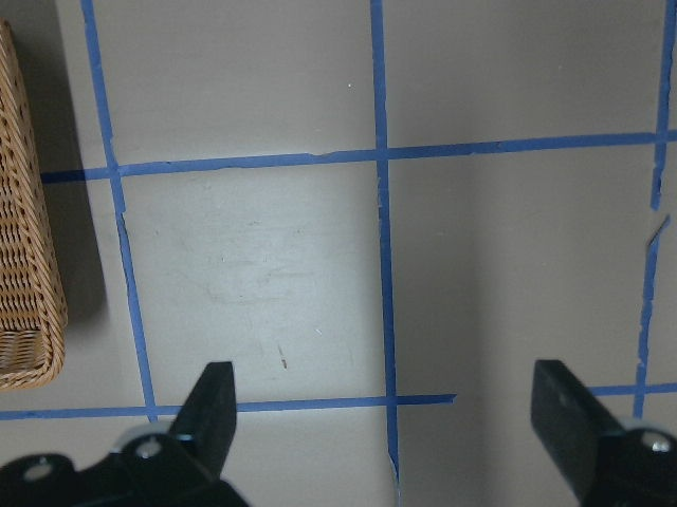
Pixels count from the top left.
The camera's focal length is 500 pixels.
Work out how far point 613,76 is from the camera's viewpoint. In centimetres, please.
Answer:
41 cm.
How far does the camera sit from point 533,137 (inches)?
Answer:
17 in.
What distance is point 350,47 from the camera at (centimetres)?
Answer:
41 cm.
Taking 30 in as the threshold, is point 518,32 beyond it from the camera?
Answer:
No.
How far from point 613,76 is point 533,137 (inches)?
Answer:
3 in.
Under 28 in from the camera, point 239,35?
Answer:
Yes.
